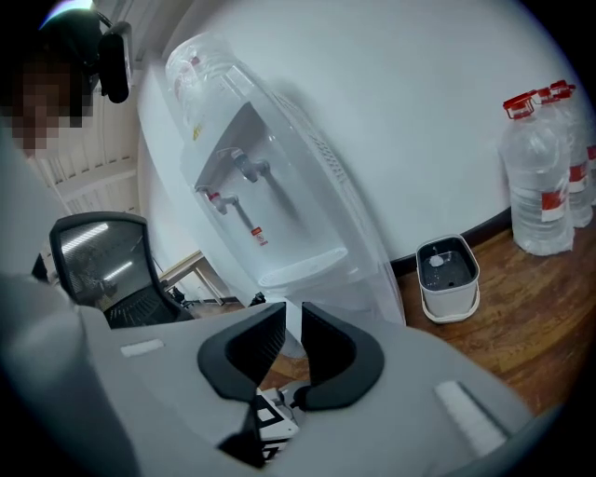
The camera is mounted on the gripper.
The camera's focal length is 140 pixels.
(1) Compute the depth of the surface at (320,120) in camera coordinates.
Solution: Maybe 45.0 centimetres.
(2) depth of the surface at (341,156)
Solution: Estimated at 48.6 centimetres.
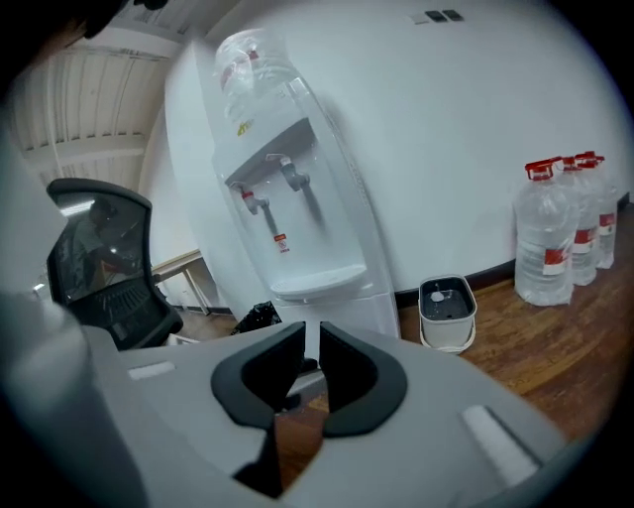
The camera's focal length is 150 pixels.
(3) Compute the depth of the surface at (424,166) in camera coordinates.
Solution: Maybe 45.3 centimetres.
(4) depth of the surface at (262,257)
Solution: Estimated at 35.4 centimetres.
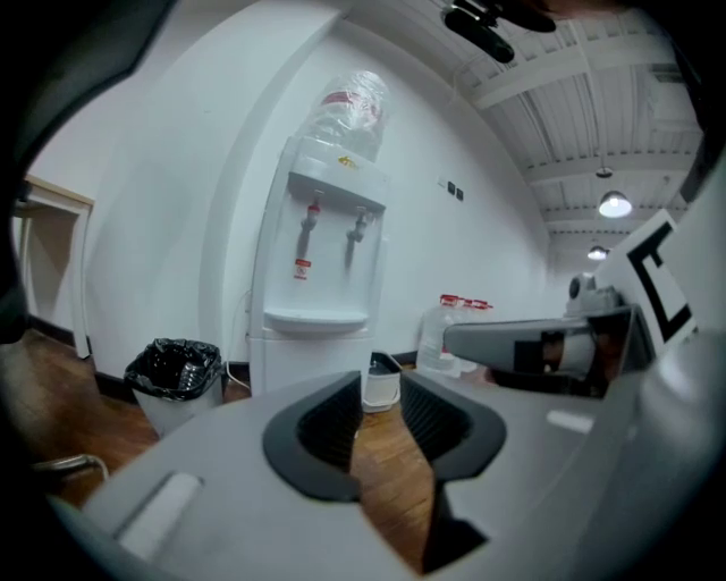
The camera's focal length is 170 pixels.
(5) Compute the depth of the surface at (483,317) in camera coordinates.
Solution: Maybe 114.4 centimetres.
(6) depth of the surface at (477,233)
Solution: Estimated at 139.5 centimetres.
